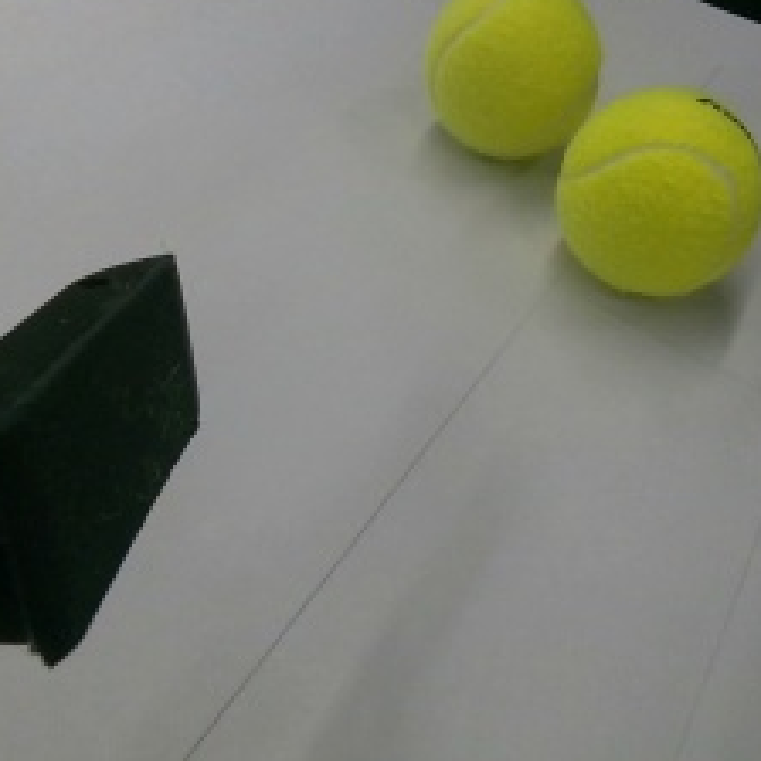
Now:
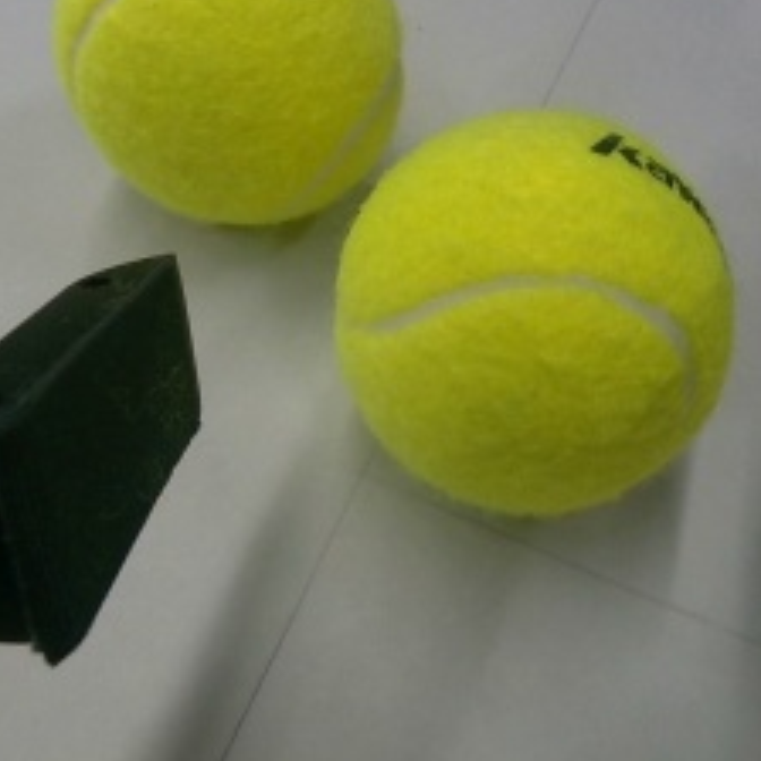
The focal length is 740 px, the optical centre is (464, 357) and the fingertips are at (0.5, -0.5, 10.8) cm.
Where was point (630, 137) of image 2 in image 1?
[717, 100]
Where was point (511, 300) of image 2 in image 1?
[652, 154]
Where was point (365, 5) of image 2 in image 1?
[588, 41]
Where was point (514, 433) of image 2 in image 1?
[647, 217]
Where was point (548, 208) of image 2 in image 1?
[674, 118]
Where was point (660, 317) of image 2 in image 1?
[721, 172]
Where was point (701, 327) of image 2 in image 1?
[742, 182]
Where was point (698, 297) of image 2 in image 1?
[741, 167]
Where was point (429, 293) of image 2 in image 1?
[614, 153]
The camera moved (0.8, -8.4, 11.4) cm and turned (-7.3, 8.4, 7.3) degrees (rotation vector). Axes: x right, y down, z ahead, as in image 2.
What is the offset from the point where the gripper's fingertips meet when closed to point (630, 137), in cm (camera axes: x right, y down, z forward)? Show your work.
Match in image 1: (717, 100)
Lens distortion: small
With the camera's turn undone = (717, 100) rotated by (7.3, -8.4, -7.3) degrees = (571, -24)
Shift in y = -24 - 137 = -161 px
Pixels from centre = -24 - 357 = -381 px
Depth = (focal length × move down - pixels from centre × move ahead) / shift = (740 × (-8.4) - (-381) × 11.4) / (-161) = (-6216 - (-4343.4)) / (-161) = -1872.6 / (-161) = 11.6 cm
Right of the camera = (x - centre x) × depth / focal length = (630 - 464) × 11.6 / 740 = 2.6 cm
Down from the camera = (y - centre y) × depth / focal length = (137 - 357) × 11.6 / 740 = -3.4 cm
Offset = (right, down, depth) - fingertips = (2.6, -3.4, 11.6) - (0.5, -0.5, 10.8) = (2.1, -2.9, 0.8) cm
Between the fingers? no
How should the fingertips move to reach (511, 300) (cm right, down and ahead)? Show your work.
Match in image 1: (652, 154)
Lens distortion: small
With the camera's turn undone = (652, 154) rotated by (7.3, -8.4, -7.3) degrees = (512, 39)
Shift in y = 39 - 300 = -261 px
Pixels from centre = 39 - 357 = -318 px
Depth = (focal length × move down - pixels from centre × move ahead) / shift = (740 × (-8.4) - (-318) × 11.4) / (-261) = (-6216 - (-3625.2)) / (-261) = -2590.8 / (-261) = 9.9 cm
Right of the camera = (x - centre x) × depth / focal length = (511 - 464) × 9.9 / 740 = 0.6 cm
Down from the camera = (y - centre y) × depth / focal length = (300 - 357) × 9.9 / 740 = -0.8 cm
Offset = (right, down, depth) - fingertips = (0.6, -0.8, 9.9) - (0.5, -0.5, 10.8) = (0.1, -0.3, -0.9) cm
Between the fingers? yes
